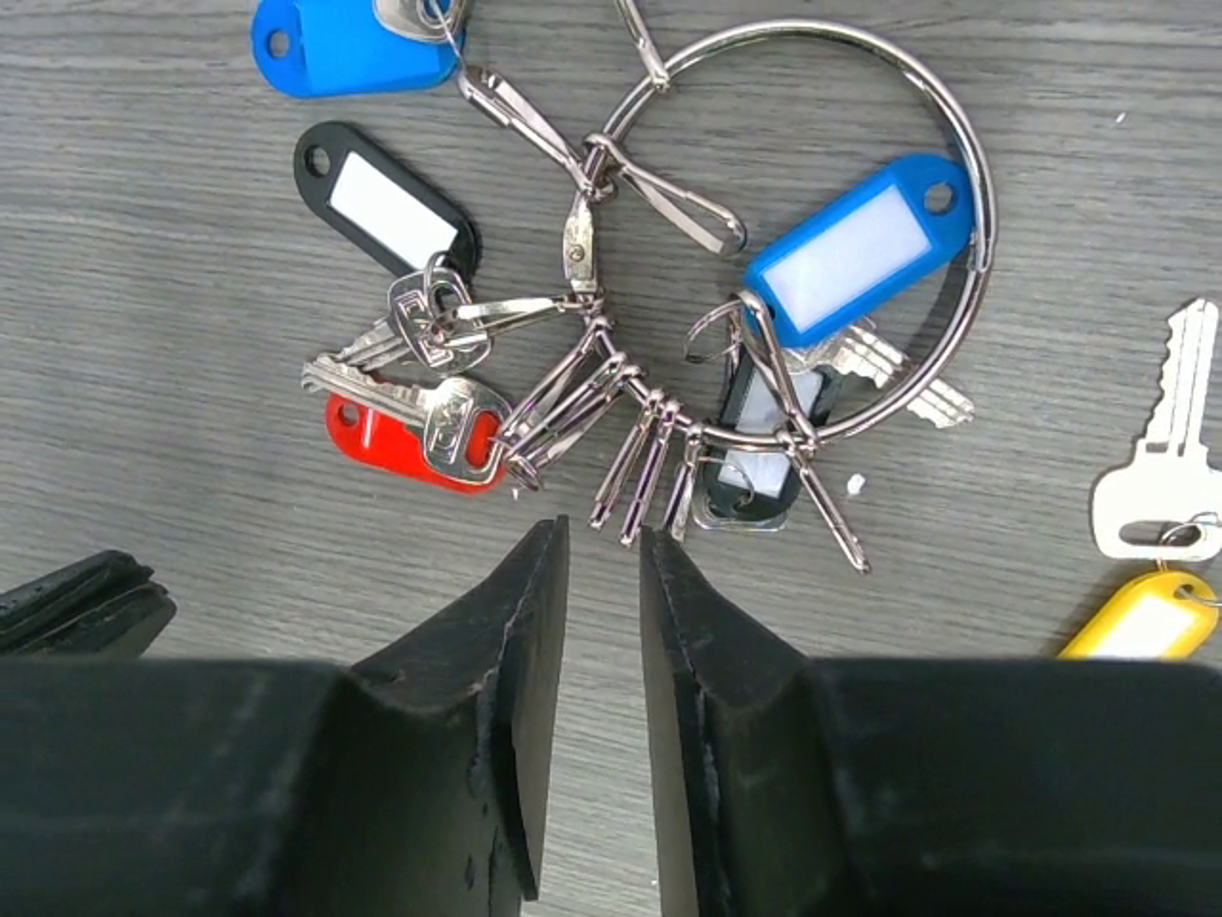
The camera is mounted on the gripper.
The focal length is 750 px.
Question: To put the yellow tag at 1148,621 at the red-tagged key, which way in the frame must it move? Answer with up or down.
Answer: up

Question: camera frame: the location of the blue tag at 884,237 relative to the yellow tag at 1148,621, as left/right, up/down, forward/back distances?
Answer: left by 0.060 m; up by 0.077 m; back by 0.012 m

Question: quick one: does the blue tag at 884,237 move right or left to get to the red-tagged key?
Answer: left

